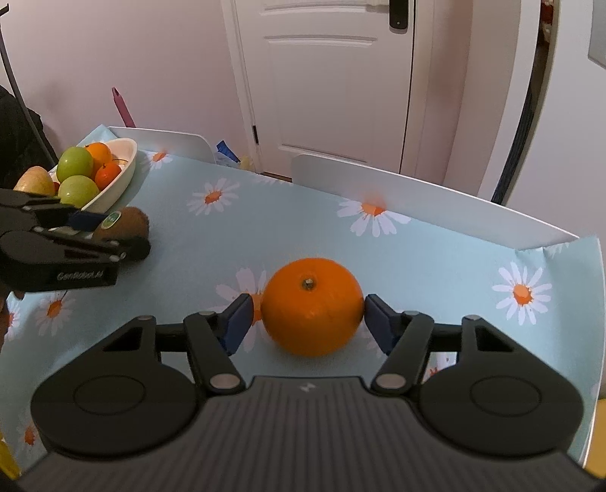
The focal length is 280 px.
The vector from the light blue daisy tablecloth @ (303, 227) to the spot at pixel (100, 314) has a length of 0.190 m.
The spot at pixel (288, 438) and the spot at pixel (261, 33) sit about 1.313 m from each other.
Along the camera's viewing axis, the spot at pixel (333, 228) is 0.228 m out.
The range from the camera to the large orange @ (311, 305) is 0.120 m.
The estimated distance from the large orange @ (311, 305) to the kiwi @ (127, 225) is 0.176 m.
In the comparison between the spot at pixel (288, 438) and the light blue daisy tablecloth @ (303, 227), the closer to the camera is the spot at pixel (288, 438).
